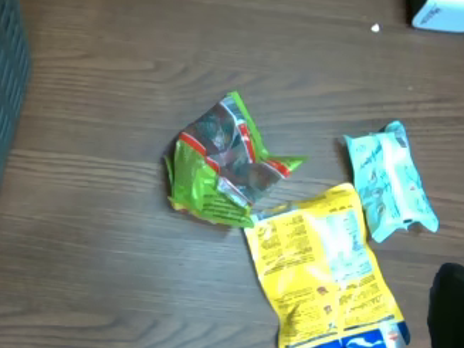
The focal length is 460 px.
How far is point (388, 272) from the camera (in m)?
0.507
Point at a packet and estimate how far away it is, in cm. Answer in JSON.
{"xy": [328, 294], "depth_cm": 47.7}
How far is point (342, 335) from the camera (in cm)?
46.7
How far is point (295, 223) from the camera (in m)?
0.497
